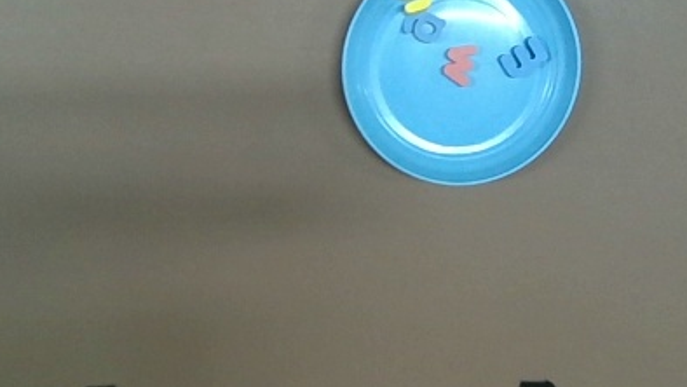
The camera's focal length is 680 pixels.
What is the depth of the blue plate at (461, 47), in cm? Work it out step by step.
True span ≈ 19.6 cm
Edge pixels: (342, 66), (579, 66)
Apparent span = 579 − 342 = 237 px
Depth = focal length × true span / apparent span = 680 × 19.6 / 237 = 56.2 cm
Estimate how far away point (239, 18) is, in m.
0.574
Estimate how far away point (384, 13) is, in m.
0.561
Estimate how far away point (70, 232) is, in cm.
61.8
